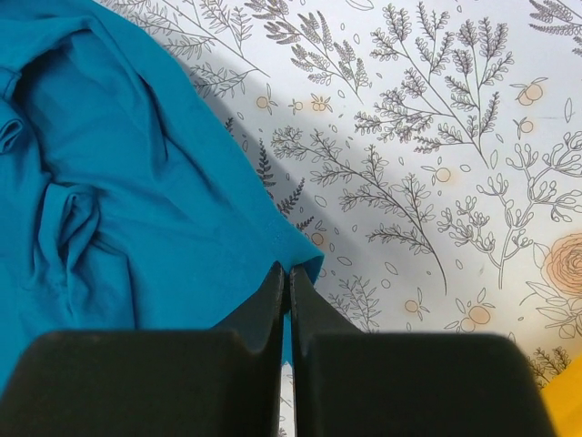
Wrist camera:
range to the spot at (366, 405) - 3.0 cm.
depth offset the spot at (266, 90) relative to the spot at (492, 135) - 3.6 cm.
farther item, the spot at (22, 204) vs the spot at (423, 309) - The spot at (22, 204).
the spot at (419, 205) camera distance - 23.5 cm.
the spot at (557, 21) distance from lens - 20.7 cm.
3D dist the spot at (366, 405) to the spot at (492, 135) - 23.5 cm.
